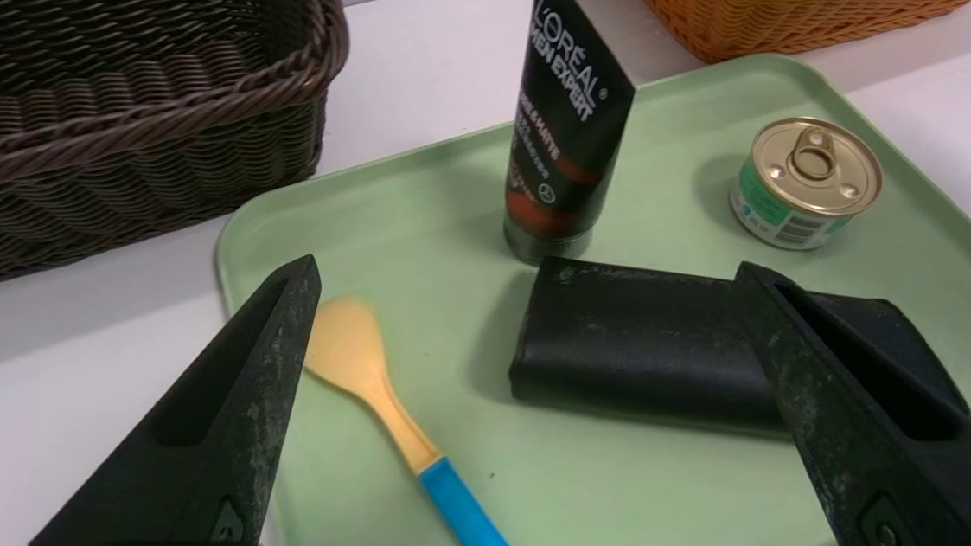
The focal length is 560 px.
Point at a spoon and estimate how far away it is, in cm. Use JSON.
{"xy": [346, 357], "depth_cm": 25.7}
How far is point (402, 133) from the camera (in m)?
0.345
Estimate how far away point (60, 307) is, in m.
0.281
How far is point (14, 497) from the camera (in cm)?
23.5
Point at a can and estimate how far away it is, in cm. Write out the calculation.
Pixel: (811, 171)
Edges: (779, 246), (836, 125)
Apparent size = sqrt((836 - 779)**2 + (246 - 125)**2) = 134 px
Real size ~ 7.3 cm
Depth = focal length * real size / apparent size = 560 * 7.3 / 134 = 30.5 cm
